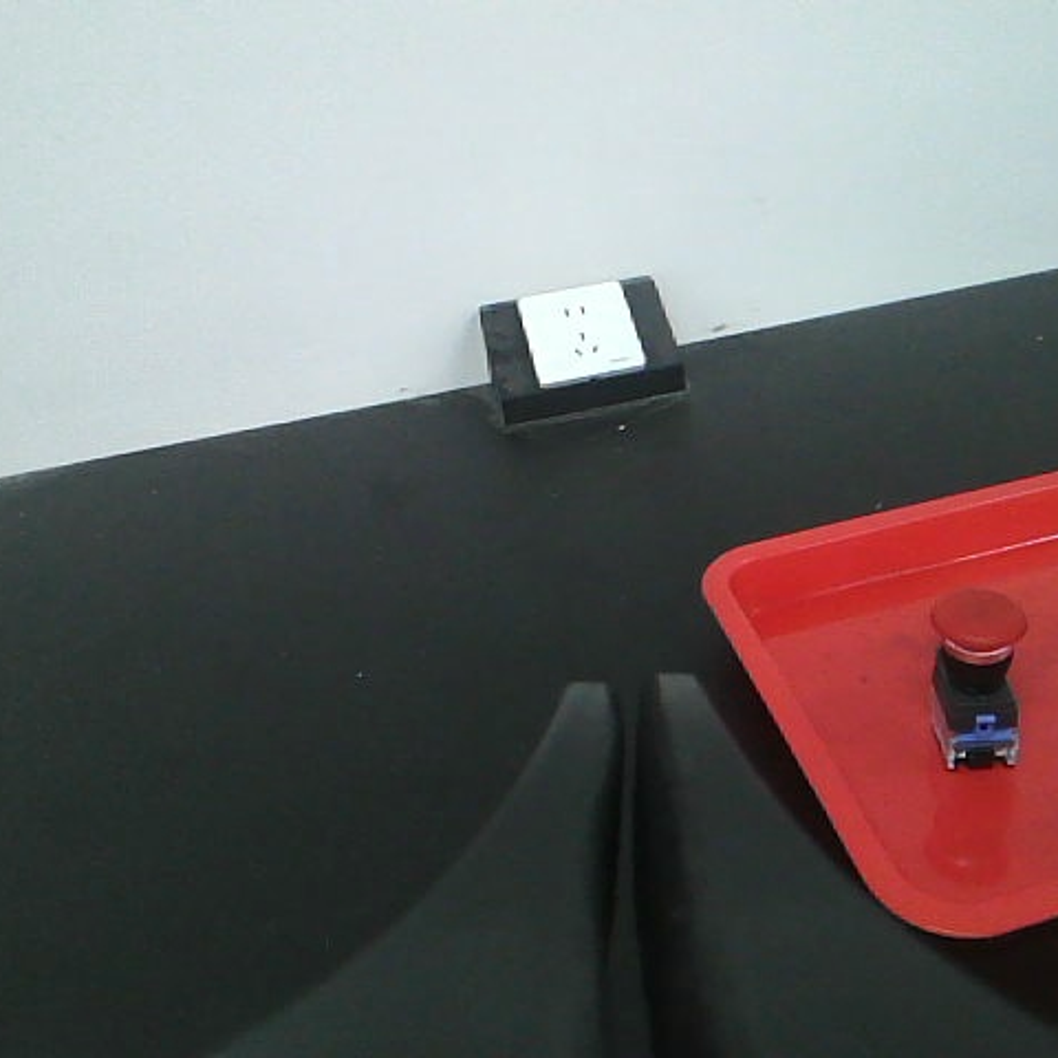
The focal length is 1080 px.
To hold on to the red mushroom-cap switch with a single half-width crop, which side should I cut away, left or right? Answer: left
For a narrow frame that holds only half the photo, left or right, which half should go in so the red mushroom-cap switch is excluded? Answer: left
